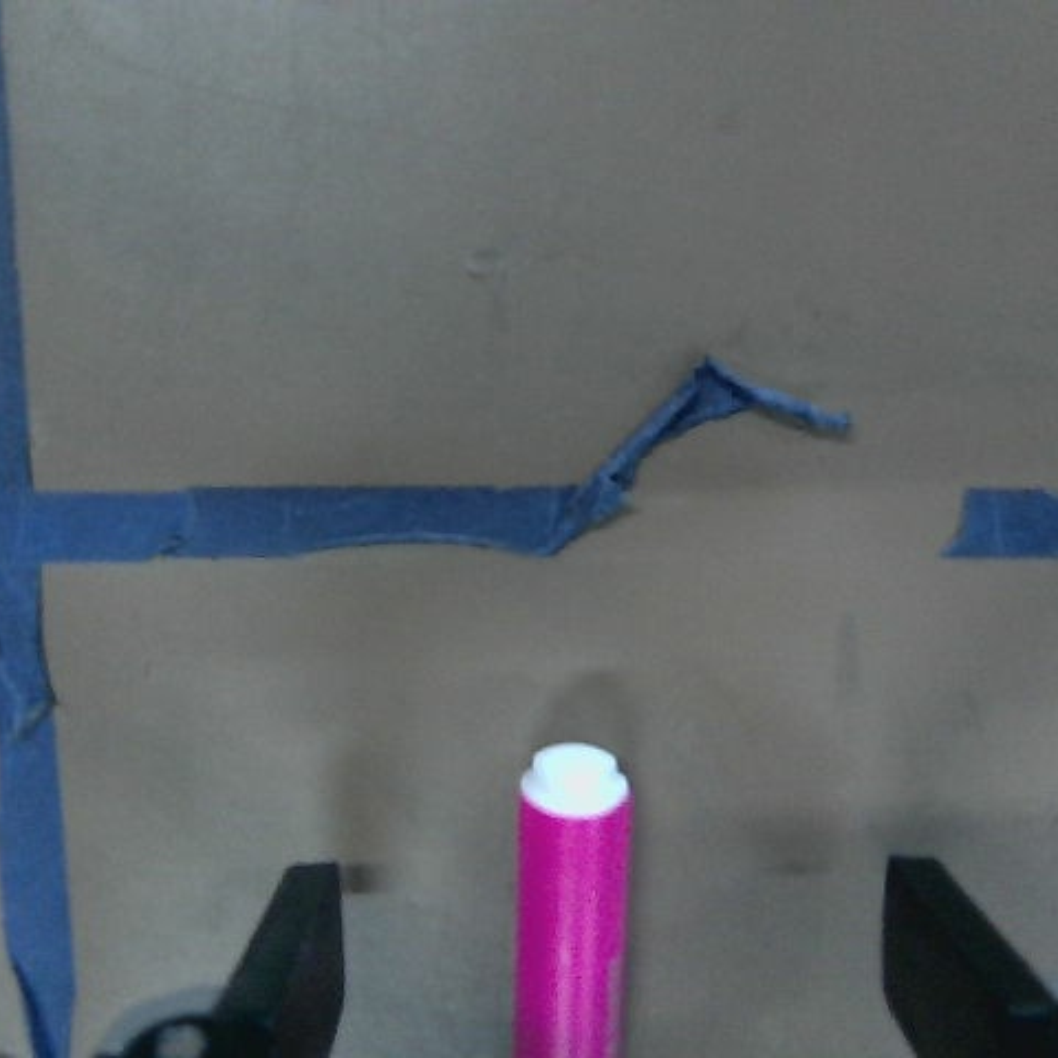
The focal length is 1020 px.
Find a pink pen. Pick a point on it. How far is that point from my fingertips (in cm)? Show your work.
Where the fingertips would meet: pixel (611, 905), depth ≈ 16.0 cm
Pink pen: pixel (576, 799), depth ≈ 14.0 cm
Ahead = object depth − fingertip depth = 14.0 − 16.0 = -2.0 cm
Right of the fingertips ≈ -0.6 cm
Down from the fingertips ≈ -2.2 cm
Distance = √(ahead² + right² + down²) = √((-2.0)² + (-0.6)² + (-2.2)²) = 3.0 cm
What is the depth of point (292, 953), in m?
0.121
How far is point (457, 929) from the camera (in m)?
0.155
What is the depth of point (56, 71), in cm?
13.4
